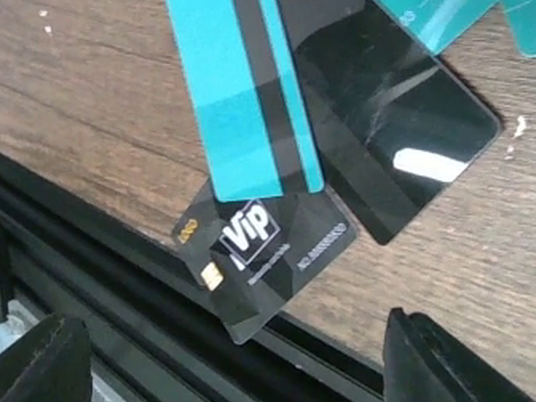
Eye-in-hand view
> Teleop check — nudging the hand 200 millimeters forward, would it still be short of the black card at [256, 251]? Format: JSON
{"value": false}
> Left/right offset of the black card at [256, 251] with respect to the end effector? Give it in millimetres. Format: JSON Count right as positive.
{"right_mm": 7}
